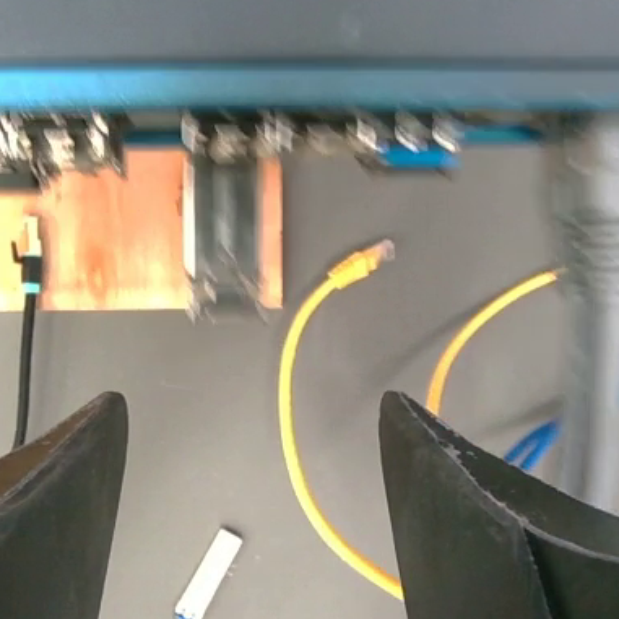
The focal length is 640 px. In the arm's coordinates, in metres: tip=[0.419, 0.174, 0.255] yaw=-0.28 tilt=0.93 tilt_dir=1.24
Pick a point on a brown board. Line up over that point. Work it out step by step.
Brown board: pixel (112, 228)
Spot straight below the gripper: (230, 373)
Offset right in the picture ~ -0.070 m
Offset up in the picture ~ 0.084 m
Picture right, in the arm's axes = (cos(yaw), sin(yaw)) = (cos(-0.28), sin(-0.28)) = (0.961, -0.276)
Picture up, in the arm's axes = (-sin(yaw), cos(yaw)) = (0.276, 0.961)
Move = offset right * picture right + offset up * picture up = -0.070 * (0.961, -0.276) + 0.084 * (0.276, 0.961) = (-0.044, 0.100) m
Target = tip + move = (0.419, 0.174) + (-0.044, 0.100) = (0.375, 0.274) m
Length of the move = sqrt((-0.044)**2 + 0.100**2) = 0.109 m
Lined up before moving (within 0.02 m)? 0.109 >= 0.02, so no
